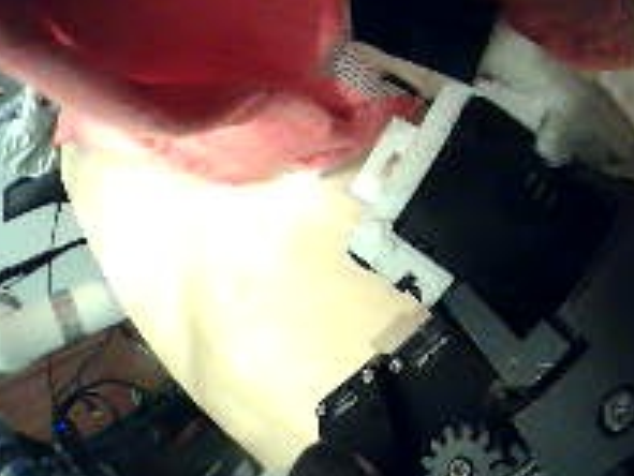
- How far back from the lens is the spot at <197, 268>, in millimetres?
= 181
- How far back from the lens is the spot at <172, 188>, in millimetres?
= 173
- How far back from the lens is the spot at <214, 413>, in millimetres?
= 261
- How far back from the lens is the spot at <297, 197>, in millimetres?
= 121
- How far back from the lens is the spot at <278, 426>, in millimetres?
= 192
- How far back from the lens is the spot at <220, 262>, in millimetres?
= 164
